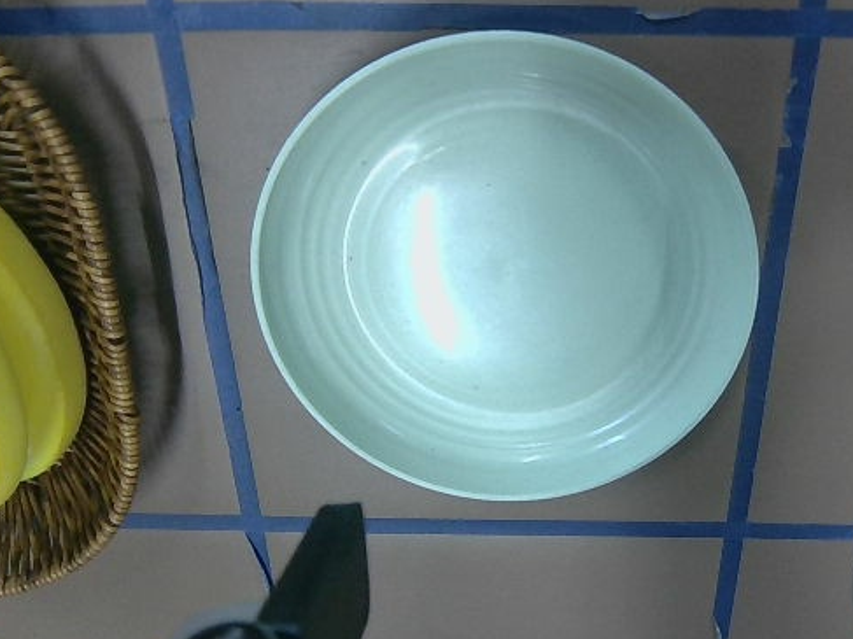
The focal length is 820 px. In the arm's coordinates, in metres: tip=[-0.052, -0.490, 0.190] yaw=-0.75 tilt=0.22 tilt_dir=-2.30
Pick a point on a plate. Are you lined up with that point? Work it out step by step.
Plate: at (505, 261)
Spot straight below the gripper: (586, 226)
Error right in the image ≈ -0.033 m
Error up in the image ≈ -0.014 m
Image right, in the arm's axes = (cos(yaw), sin(yaw)) = (cos(-0.75), sin(-0.75)) = (0.732, -0.682)
Image up, in the arm's axes = (-sin(yaw), cos(yaw)) = (0.682, 0.732)
Move = error right × image right + error up × image up = -0.033 × (0.732, -0.682) + (-0.014) × (0.682, 0.732) = (-0.034, 0.012) m
Target = tip + move = (-0.052, -0.490) + (-0.034, 0.012) = (-0.086, -0.478) m
Distance to move = √((-0.034)² + 0.012²) = 0.036 m
Lined up (within 0.02 m)? 0.036 ≥ 0.02, so no
